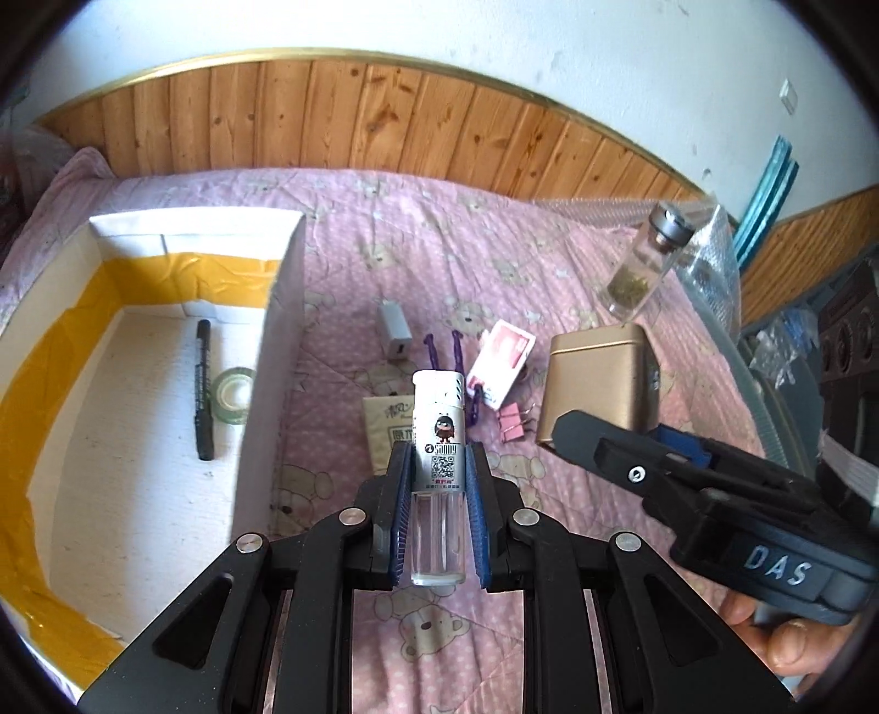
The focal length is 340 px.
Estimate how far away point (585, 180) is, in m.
0.583
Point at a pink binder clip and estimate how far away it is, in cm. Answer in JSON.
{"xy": [515, 423], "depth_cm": 28.3}
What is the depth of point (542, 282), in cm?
44.8
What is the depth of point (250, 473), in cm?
12.6
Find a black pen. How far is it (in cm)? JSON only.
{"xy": [202, 384], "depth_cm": 22.3}
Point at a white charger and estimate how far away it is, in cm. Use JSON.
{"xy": [395, 333], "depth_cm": 28.8}
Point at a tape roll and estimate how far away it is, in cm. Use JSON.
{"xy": [234, 395], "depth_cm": 23.4}
